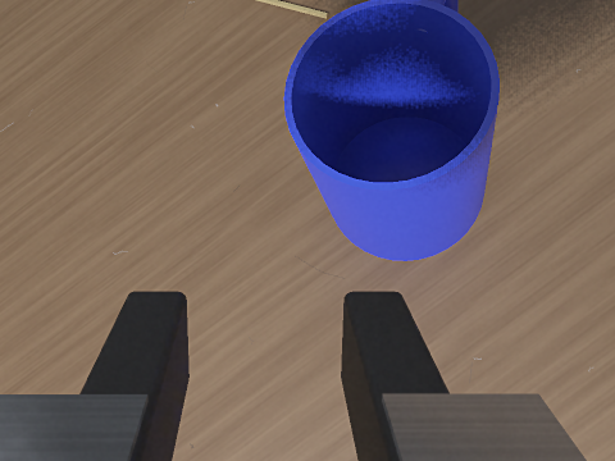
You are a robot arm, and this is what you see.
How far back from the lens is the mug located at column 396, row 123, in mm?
I'd estimate 385 millimetres.
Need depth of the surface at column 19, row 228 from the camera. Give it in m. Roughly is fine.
It's about 0.42 metres away.
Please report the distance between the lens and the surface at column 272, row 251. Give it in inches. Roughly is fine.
15 inches or so.
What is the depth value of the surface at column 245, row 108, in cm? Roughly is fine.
41 centimetres from the camera.
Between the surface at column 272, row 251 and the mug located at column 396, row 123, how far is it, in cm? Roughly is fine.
It's about 10 centimetres.
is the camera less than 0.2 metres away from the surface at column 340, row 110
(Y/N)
N.
